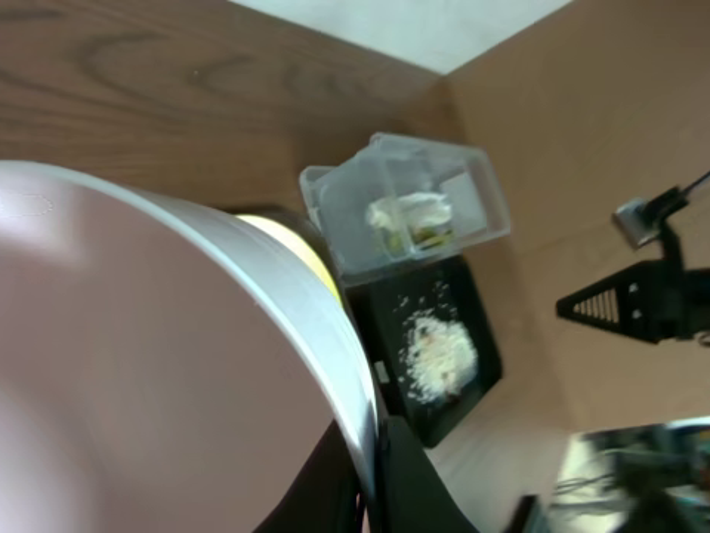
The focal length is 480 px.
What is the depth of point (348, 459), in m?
0.074
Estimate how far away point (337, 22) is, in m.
0.661
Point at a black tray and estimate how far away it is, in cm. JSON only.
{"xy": [435, 287], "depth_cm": 69.0}
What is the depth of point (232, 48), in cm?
50.5
